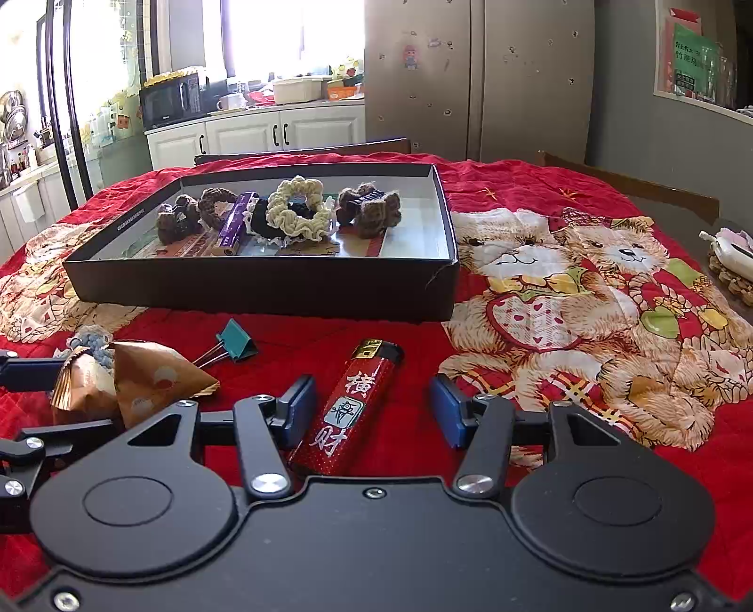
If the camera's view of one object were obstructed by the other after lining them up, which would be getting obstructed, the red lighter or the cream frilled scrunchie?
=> the cream frilled scrunchie
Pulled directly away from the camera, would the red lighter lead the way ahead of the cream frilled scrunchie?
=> no
